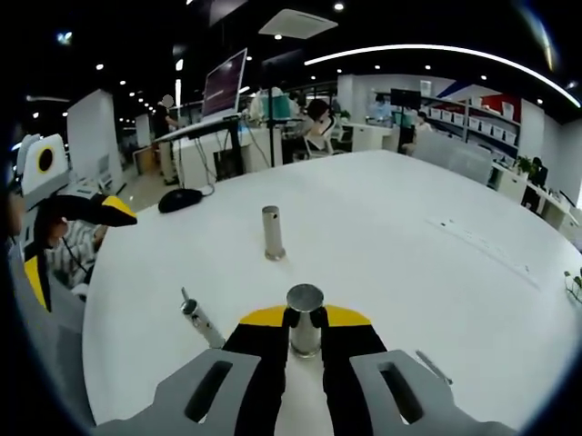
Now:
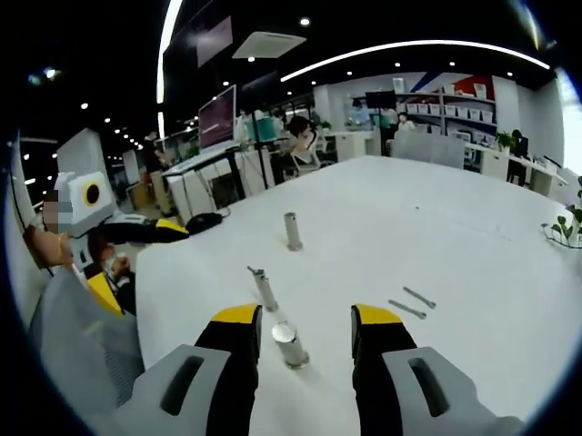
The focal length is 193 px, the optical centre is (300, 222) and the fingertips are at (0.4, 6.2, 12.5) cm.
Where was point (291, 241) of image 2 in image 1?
[269, 246]
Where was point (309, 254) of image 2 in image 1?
[290, 267]
